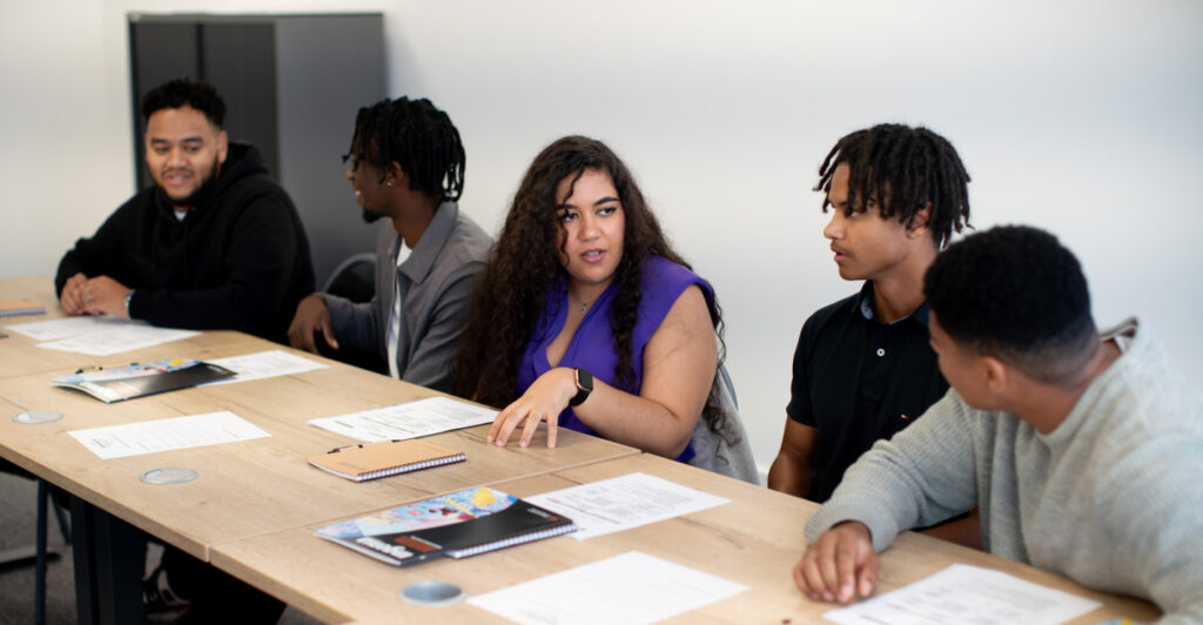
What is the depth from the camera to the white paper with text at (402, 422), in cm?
212.3
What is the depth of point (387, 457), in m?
1.820
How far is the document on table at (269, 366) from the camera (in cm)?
261.9
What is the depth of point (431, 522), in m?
1.483
